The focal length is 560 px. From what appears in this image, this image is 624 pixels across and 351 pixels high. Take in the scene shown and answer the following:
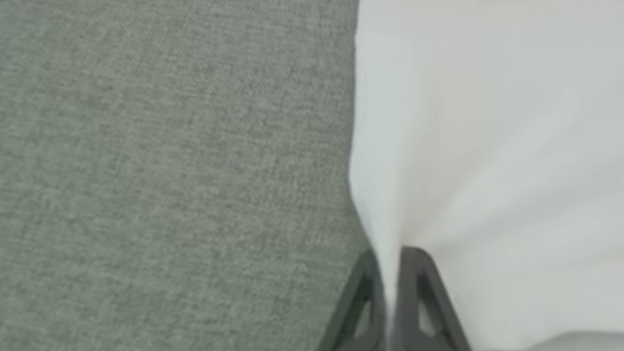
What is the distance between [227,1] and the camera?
14.4 cm

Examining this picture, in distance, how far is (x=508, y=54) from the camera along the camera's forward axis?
126 mm

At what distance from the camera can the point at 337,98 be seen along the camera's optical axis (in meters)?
0.126

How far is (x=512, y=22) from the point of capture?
0.131 meters

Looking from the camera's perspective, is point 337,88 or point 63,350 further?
point 337,88

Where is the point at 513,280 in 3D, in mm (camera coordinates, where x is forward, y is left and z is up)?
(100, -37, -19)

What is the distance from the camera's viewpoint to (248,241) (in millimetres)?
112

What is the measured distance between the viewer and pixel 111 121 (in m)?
0.129

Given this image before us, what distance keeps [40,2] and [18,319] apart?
8.2 cm

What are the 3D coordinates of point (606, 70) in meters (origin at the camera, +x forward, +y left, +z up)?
(0.120, -0.065, 0.023)

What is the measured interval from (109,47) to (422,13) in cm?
7.4

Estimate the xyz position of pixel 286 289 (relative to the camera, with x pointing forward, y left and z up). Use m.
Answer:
(0.106, 0.005, -0.022)

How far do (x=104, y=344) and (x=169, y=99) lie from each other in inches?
2.13

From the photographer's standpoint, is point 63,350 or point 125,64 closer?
point 63,350

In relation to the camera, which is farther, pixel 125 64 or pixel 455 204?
pixel 125 64

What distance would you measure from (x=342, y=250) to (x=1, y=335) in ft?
0.212

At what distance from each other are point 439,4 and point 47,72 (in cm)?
9.3

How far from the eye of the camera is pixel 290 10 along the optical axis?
14.1 centimetres

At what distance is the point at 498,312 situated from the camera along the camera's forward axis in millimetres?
97

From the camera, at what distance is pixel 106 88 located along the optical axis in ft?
0.438
